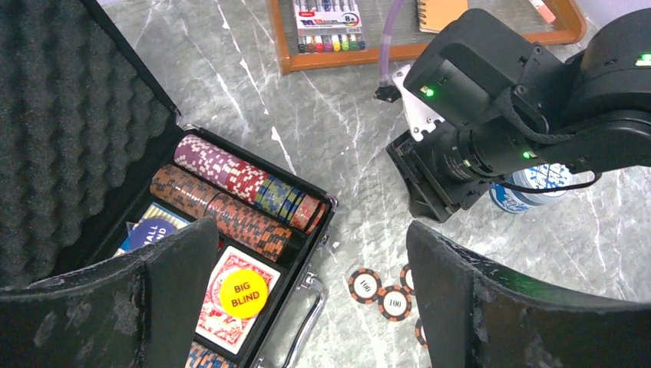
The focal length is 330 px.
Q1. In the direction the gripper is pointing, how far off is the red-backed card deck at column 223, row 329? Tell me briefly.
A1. The red-backed card deck at column 223, row 329: 0.7 in.

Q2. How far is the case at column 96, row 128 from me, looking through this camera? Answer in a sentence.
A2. Its depth is about 12.1 in.

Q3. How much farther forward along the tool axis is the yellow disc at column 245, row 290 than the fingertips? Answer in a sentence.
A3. It's 1.9 in.

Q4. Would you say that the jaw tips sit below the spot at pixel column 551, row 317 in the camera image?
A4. No.

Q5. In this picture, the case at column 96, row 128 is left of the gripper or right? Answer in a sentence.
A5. It's left for the case at column 96, row 128.

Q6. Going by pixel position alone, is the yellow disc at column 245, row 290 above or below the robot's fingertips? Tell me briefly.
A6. The yellow disc at column 245, row 290 appears below the robot's fingertips in the shot.

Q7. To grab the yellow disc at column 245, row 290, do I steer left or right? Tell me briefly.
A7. Left!

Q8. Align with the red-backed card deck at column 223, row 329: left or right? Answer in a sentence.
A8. For the red-backed card deck at column 223, row 329, it's left.

